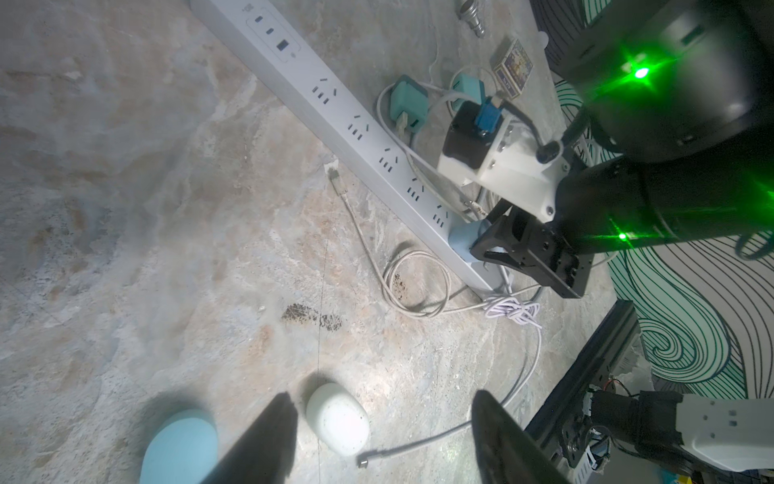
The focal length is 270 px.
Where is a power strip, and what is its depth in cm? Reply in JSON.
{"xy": [251, 27], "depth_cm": 23.2}
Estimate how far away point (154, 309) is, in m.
0.201
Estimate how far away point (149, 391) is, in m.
0.194
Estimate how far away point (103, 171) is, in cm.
19.6
